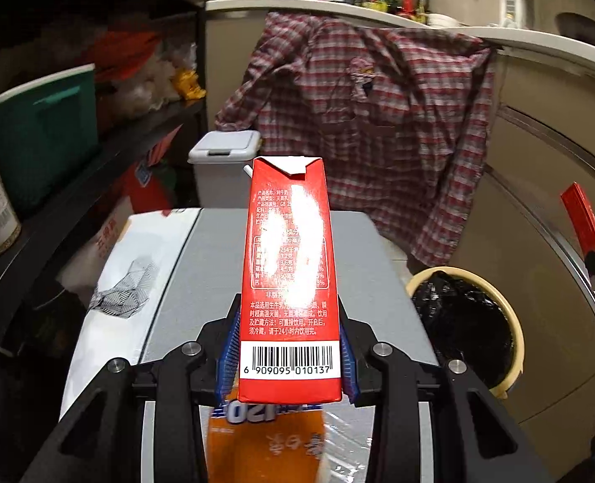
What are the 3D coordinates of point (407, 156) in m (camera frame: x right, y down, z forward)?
(0.353, -0.268, 0.733)

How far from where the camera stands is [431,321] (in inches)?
13.54

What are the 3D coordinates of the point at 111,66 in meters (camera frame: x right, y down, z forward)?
(-0.360, -0.340, 0.310)

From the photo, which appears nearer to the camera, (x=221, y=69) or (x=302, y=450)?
(x=302, y=450)

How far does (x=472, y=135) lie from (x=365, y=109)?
355 mm

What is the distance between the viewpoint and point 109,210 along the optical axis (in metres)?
0.417

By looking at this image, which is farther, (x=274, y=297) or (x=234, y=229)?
(x=234, y=229)

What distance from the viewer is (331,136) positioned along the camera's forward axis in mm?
822

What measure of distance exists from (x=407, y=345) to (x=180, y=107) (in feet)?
2.505

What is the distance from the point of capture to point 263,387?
79mm

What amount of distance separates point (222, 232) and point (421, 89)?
612 millimetres

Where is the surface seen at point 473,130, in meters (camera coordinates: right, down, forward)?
(0.481, -0.295, 0.526)

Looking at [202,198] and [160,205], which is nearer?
[160,205]

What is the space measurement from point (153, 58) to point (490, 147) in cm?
98.7

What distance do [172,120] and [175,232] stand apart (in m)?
0.316

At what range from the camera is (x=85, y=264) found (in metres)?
0.318

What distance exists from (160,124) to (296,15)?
572 millimetres

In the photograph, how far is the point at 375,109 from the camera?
70.1cm

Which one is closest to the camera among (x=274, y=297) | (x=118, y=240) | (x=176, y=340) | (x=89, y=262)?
(x=274, y=297)

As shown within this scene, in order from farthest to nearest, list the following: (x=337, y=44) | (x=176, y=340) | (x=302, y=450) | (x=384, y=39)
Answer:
(x=337, y=44)
(x=384, y=39)
(x=176, y=340)
(x=302, y=450)

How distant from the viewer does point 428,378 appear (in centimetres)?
6.5

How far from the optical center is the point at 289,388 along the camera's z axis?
79 mm

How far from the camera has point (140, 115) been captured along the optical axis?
0.506 metres
